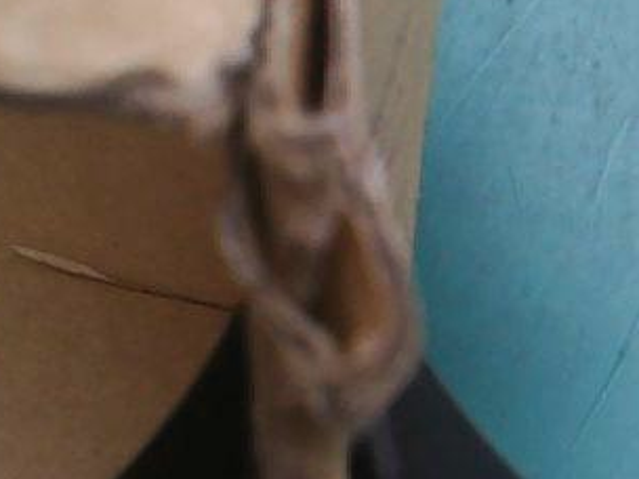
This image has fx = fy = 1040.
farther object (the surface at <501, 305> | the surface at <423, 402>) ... The surface at <501, 305>
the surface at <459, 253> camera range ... 301 millimetres
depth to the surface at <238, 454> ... 88 millimetres
